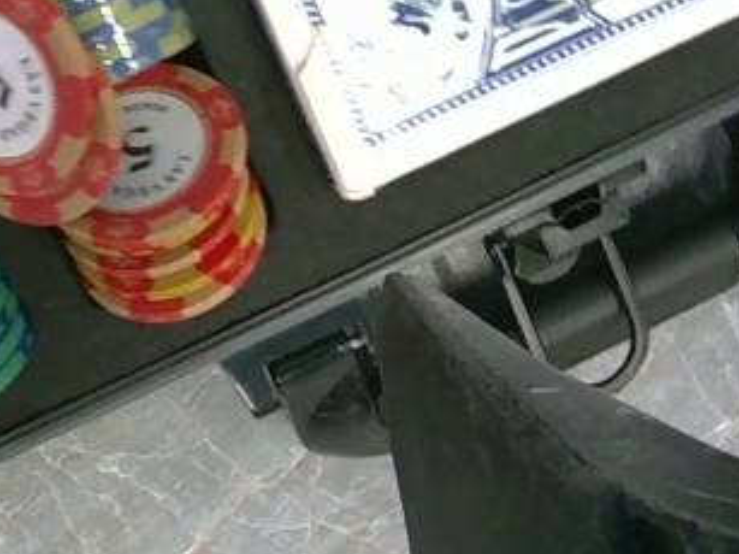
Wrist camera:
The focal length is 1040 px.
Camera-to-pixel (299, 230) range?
approximately 20 cm
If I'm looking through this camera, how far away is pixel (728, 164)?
approximately 28 cm
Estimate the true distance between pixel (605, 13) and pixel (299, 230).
approximately 7 cm
